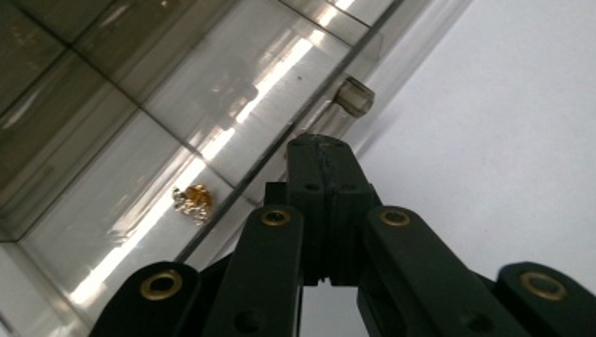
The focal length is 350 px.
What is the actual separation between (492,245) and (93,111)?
16.2 cm

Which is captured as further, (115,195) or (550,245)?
(115,195)

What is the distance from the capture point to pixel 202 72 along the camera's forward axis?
0.14 metres

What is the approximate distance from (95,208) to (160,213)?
2.8 cm

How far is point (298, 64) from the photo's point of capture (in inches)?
5.51

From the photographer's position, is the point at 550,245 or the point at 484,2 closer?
the point at 550,245

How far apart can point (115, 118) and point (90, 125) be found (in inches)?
0.47

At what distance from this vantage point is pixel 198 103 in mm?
141

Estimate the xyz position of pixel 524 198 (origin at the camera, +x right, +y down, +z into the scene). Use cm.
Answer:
(7.6, 1.0, 11.8)

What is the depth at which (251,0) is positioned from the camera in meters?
0.15

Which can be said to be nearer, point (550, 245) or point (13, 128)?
point (550, 245)

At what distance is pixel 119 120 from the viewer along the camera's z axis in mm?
143

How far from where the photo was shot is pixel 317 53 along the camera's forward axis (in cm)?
14.0

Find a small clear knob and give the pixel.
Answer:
[355, 95]

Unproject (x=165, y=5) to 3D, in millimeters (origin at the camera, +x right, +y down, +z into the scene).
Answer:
(-60, -74, 155)

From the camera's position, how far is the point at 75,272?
0.13 metres

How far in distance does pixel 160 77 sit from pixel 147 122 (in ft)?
0.07

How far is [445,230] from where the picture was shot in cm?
11.8
